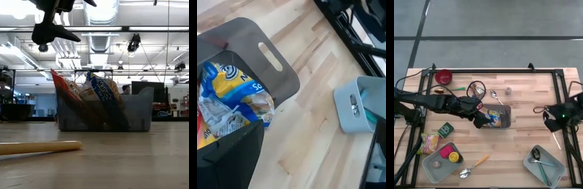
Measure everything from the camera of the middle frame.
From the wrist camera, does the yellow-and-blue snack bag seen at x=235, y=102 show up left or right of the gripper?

Easy: left.

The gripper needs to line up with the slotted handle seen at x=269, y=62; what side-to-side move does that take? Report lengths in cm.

I'd say 7.3 centimeters left.

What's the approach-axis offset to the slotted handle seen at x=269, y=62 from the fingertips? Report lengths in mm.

Roughly 201 millimeters ahead of the tips.

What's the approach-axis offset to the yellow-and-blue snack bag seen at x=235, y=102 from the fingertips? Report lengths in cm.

7.7 centimeters more.

